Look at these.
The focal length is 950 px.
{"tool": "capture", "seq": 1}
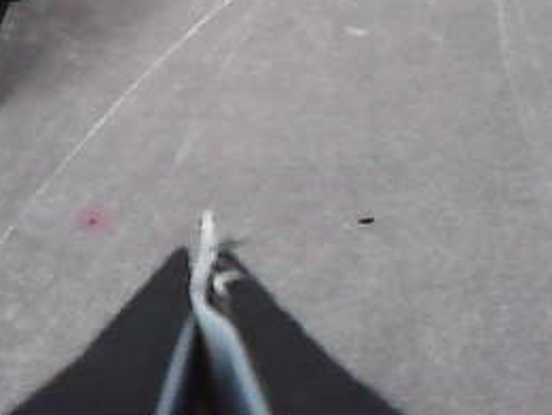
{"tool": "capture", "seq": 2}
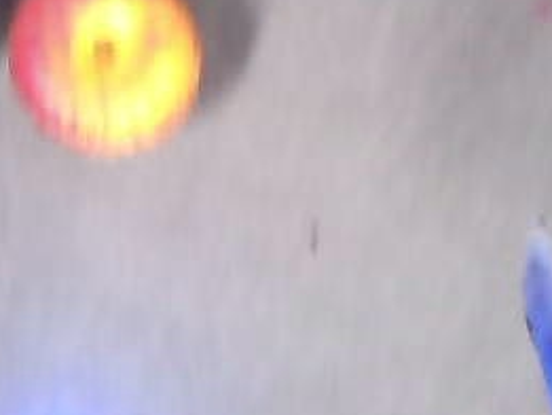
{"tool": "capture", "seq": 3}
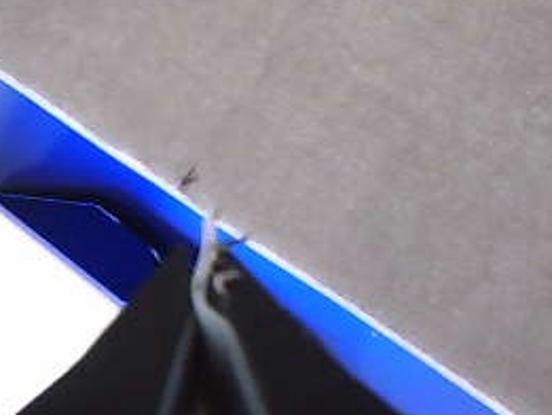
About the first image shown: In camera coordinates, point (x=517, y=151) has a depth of 34.4 cm.
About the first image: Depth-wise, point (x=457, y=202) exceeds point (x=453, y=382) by 5.5 cm.
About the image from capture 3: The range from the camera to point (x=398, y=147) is 38.4 cm.
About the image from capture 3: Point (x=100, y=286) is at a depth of 39.0 cm.
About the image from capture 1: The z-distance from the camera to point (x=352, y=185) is 32.9 cm.
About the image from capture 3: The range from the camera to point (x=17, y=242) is 39.2 cm.
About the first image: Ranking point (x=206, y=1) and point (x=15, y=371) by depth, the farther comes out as point (x=206, y=1).
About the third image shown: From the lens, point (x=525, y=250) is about 37.5 cm away.
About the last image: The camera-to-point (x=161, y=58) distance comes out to 39.7 cm.
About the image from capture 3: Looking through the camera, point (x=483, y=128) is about 38.1 cm away.
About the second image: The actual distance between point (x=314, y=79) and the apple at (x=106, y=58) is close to 9.5 cm.
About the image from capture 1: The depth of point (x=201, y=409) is 12.2 cm.
